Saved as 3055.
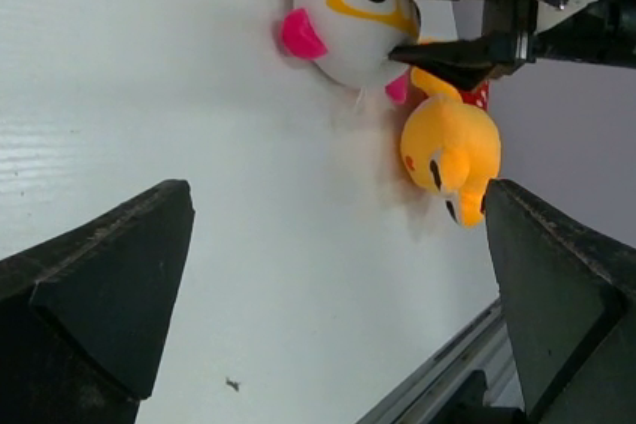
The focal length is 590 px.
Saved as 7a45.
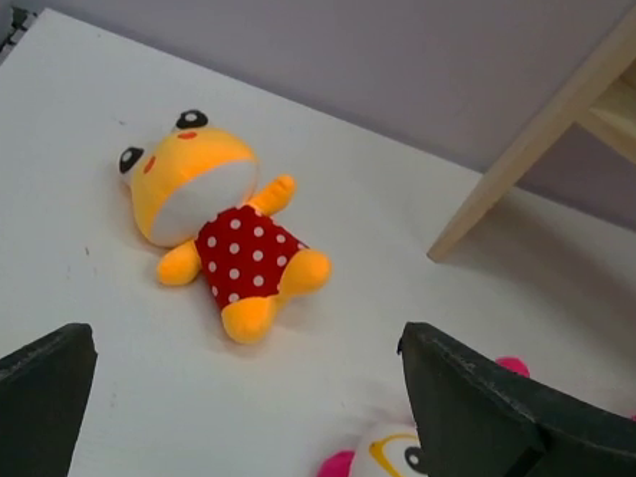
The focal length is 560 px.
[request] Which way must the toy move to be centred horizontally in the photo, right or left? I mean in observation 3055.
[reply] left
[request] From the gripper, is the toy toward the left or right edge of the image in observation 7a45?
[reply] left
